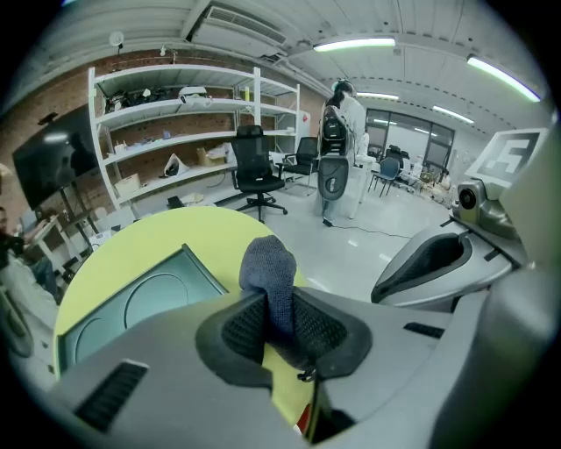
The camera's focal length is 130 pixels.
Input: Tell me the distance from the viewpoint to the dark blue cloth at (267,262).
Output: Approximately 9.4 cm.
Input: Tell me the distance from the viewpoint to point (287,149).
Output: Approximately 293.8 cm.
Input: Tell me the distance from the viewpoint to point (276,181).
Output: Approximately 154.8 cm.
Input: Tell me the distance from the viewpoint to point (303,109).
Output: Approximately 318.9 cm.
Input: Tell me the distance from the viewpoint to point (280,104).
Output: Approximately 259.1 cm.
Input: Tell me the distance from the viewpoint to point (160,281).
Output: Approximately 11.8 cm.
